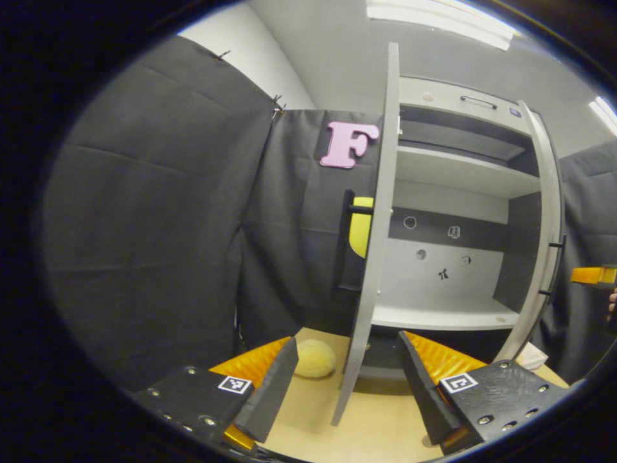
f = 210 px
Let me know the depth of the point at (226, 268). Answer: 96.7cm
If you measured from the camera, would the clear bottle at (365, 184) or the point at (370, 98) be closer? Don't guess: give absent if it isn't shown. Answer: absent
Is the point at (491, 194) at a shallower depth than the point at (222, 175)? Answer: yes
